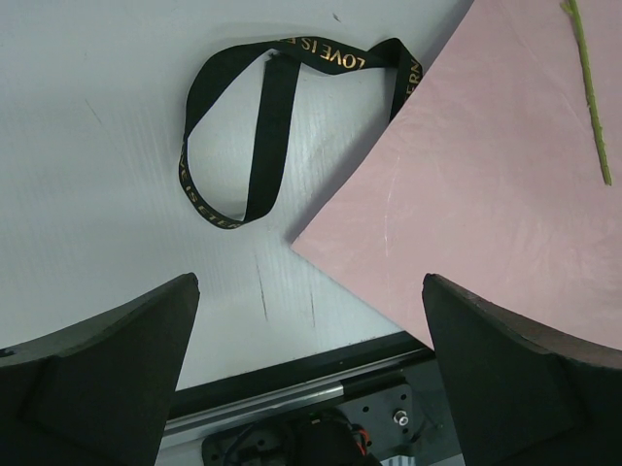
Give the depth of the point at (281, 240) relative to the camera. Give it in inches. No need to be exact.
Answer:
~12 inches
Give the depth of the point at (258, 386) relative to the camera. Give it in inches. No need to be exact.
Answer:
~13 inches
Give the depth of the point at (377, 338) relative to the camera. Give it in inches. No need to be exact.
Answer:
~13 inches
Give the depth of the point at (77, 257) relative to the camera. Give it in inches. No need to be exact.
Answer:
~10 inches
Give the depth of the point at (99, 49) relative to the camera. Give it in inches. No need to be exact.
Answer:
~9 inches
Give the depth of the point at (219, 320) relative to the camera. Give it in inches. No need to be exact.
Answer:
~12 inches
